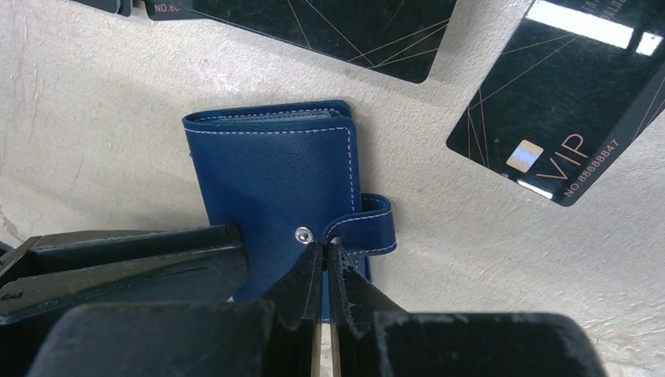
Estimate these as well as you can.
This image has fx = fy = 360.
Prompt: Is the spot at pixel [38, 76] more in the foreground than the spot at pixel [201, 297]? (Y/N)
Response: N

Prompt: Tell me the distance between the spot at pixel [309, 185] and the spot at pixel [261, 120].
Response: approx. 3.2 cm

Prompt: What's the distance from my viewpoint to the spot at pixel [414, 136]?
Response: approx. 14.3 cm

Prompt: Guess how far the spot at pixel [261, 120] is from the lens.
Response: approx. 14.3 cm

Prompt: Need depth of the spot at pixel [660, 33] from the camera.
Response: approx. 10.8 cm

